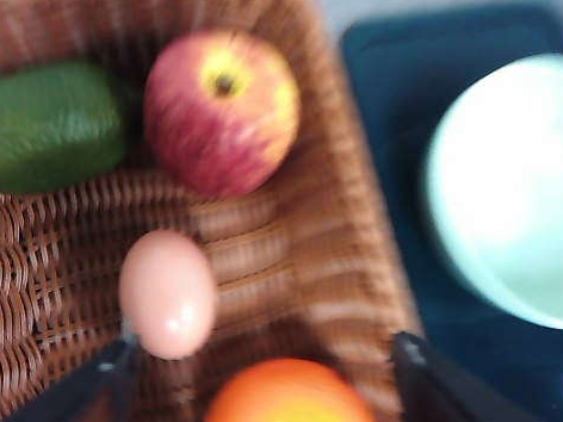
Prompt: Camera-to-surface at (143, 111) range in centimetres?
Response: 23.6 centimetres from the camera.

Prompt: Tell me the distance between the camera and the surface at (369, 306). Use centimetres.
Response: The depth is 24.5 centimetres.

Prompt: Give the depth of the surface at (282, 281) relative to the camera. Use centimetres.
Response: Estimated at 28.6 centimetres.

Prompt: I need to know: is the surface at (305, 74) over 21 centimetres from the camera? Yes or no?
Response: Yes.

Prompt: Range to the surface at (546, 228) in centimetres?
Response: Somewhere near 32.3 centimetres.

